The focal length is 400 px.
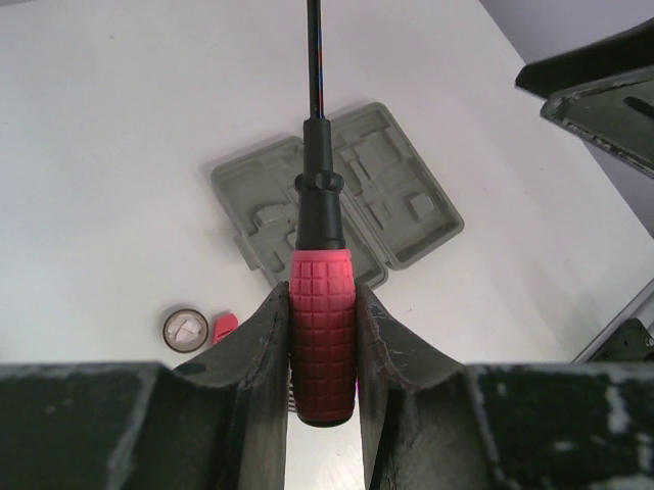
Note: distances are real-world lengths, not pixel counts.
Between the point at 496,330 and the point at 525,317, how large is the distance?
52 millimetres

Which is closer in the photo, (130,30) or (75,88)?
(75,88)

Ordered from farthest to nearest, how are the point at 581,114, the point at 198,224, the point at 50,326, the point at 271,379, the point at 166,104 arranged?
the point at 166,104
the point at 198,224
the point at 50,326
the point at 581,114
the point at 271,379

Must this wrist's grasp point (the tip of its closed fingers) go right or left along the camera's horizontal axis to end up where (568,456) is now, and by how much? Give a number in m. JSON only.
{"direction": "right", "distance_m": 0.020}

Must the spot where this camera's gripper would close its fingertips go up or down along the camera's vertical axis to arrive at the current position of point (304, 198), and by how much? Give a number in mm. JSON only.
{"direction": "up", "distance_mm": 33}

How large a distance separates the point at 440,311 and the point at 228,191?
287 millimetres

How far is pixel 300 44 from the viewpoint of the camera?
0.542m

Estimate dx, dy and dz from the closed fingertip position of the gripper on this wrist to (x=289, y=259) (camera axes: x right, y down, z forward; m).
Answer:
(-0.042, -0.003, 0.284)

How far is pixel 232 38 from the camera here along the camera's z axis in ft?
1.680

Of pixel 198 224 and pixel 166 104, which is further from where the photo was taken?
pixel 166 104

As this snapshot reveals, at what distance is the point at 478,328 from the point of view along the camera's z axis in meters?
0.489

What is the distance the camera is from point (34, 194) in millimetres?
387

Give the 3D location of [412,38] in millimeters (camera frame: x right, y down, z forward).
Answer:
(127, -320, 609)

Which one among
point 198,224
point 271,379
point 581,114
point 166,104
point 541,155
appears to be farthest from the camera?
point 541,155

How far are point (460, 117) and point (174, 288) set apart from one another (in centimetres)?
46.0

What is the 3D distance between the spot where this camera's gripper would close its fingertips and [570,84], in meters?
0.219

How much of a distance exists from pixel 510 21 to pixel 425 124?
32.0 centimetres

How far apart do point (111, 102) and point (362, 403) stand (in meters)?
0.462

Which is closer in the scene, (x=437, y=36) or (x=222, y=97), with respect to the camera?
(x=222, y=97)

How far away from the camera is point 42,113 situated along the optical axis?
0.413 m

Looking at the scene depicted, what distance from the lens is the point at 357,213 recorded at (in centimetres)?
46.4

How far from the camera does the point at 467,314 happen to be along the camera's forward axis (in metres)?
0.489

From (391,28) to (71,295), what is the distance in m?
0.559

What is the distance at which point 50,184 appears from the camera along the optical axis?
395 mm

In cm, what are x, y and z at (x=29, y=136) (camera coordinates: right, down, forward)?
(-30.8, -11.2, 40.3)

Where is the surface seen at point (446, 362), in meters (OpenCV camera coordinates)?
(0.023, 0.023, 0.078)

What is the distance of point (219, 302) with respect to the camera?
0.408 metres
